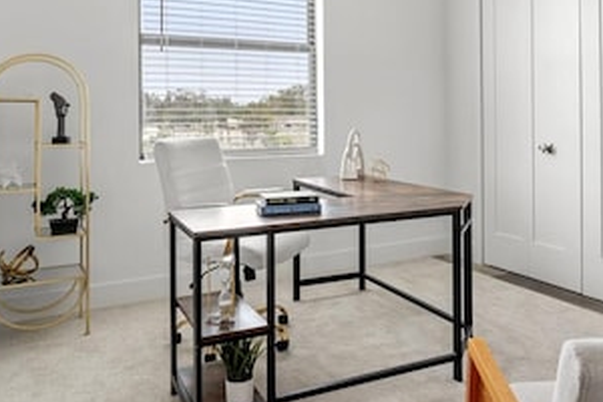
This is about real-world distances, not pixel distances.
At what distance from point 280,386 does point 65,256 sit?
1.75 m

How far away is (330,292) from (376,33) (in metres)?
2.01

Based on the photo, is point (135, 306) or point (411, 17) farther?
point (411, 17)

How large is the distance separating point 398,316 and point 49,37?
261cm

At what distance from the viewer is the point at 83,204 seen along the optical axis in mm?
3447

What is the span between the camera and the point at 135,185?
398cm

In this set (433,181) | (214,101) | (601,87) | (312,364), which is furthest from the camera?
(433,181)

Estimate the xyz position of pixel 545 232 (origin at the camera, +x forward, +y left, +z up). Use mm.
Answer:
(4148, -1701, -210)

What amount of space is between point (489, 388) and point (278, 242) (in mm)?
1849

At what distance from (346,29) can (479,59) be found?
1.07m

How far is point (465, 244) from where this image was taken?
290cm

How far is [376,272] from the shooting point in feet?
15.2

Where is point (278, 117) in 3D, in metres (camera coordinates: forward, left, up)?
(4.44, 0.16, 0.62)

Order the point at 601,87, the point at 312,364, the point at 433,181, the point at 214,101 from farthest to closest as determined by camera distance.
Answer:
1. the point at 433,181
2. the point at 214,101
3. the point at 601,87
4. the point at 312,364

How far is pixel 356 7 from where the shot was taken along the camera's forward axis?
454cm

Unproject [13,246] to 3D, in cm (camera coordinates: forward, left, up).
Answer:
(370, 160, -23)

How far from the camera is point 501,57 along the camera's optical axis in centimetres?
435

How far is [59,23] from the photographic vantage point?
3669mm

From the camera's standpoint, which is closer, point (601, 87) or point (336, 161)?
point (601, 87)

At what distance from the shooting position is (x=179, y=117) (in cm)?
411

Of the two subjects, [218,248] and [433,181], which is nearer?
[218,248]

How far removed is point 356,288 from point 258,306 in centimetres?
79

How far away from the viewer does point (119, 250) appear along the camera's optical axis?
3.98m
